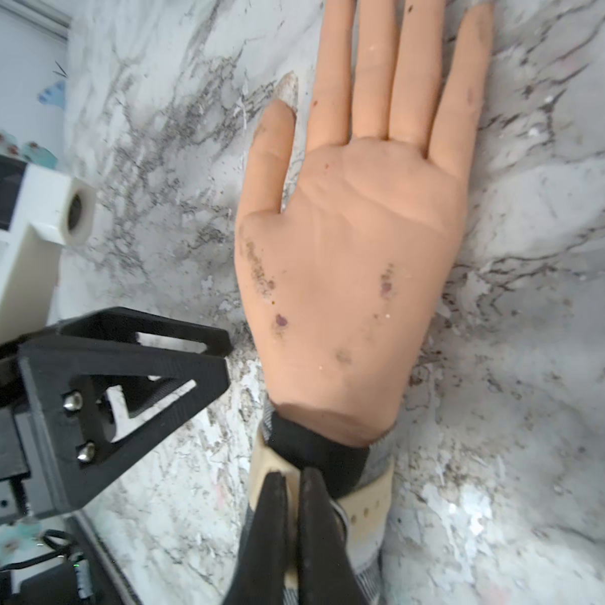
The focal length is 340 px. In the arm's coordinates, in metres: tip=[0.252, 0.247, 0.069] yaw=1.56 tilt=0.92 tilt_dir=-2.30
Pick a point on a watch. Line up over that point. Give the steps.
Watch: at (368, 503)
Where the gripper would land: (395, 442)
Gap right in the image ~ 0.011 m (measured parallel to the ground, though from here the point appears left of the landing spot)
Gap up in the image ~ -0.008 m
Image right, in the arm's axes = (cos(yaw), sin(yaw)) = (cos(1.56), sin(1.56)) = (0.011, 1.000)
Image up, in the arm's axes = (-sin(yaw), cos(yaw)) = (-1.000, 0.011)
Move = gap right * image right + gap up * image up = 0.011 * (0.011, 1.000) + (-0.008) * (-1.000, 0.011) = (0.008, 0.011) m
Target = tip + move = (0.252, 0.247) + (0.008, 0.011) = (0.260, 0.258) m
Length of the move = sqrt(0.008**2 + 0.011**2) = 0.014 m
Lined up before moving (within 0.02 m)? 0.014 < 0.02, so yes
